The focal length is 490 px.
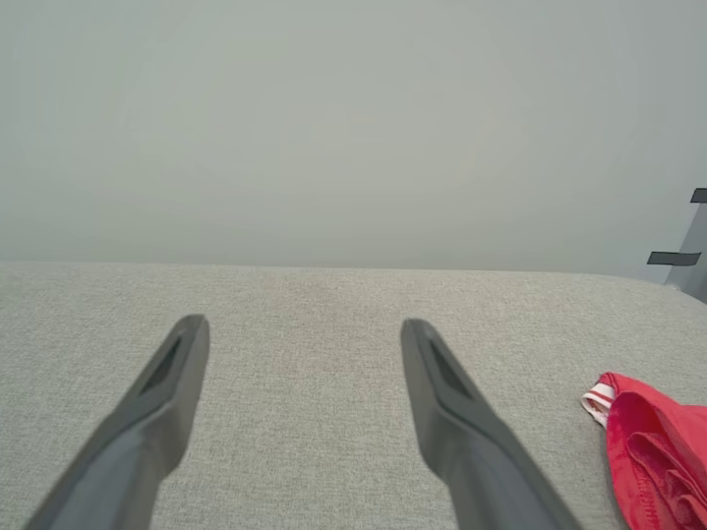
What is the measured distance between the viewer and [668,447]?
0.895 ft

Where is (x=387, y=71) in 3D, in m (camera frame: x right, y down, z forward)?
(0.040, -0.234, 0.605)

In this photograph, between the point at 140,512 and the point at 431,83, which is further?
the point at 431,83

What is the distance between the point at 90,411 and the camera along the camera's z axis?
30.0 centimetres

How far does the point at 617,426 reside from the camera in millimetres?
310

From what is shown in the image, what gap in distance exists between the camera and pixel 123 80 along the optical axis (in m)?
0.608

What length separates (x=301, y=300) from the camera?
440mm

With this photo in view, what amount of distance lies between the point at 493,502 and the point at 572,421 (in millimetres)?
294

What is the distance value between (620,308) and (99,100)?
658 mm

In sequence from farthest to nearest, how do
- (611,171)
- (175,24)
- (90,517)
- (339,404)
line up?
(611,171) > (175,24) > (339,404) > (90,517)

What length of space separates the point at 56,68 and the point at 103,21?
97 mm

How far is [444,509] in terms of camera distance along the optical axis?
0.264 meters

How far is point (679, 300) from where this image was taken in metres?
0.509

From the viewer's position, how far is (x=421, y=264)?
2.419ft

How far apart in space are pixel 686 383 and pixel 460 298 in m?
0.177

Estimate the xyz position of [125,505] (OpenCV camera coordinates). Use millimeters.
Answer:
(-32, 34, 63)

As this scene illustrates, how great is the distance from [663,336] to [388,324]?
230mm

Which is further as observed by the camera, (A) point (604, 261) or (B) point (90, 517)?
(A) point (604, 261)

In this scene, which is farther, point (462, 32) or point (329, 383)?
point (462, 32)

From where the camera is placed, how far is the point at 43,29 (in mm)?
577

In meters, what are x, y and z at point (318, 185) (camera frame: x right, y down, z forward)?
(-0.051, -0.111, 0.680)

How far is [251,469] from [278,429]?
0.108 ft

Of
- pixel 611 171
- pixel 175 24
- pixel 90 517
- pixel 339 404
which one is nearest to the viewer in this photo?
pixel 90 517
